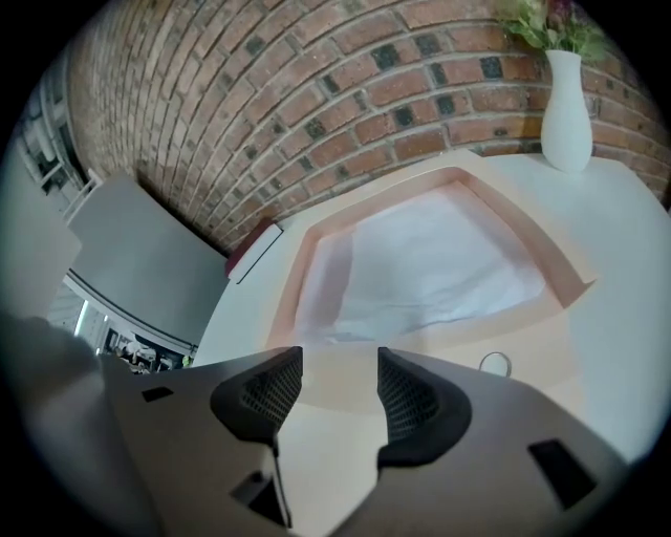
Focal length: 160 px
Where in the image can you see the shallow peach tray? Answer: (440, 334)
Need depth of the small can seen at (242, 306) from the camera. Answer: I'd need a view that shows the small can, and this one doesn't.
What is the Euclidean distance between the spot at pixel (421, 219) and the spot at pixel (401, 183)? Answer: About 6.6 cm
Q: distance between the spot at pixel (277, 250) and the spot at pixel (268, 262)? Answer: About 4.4 cm
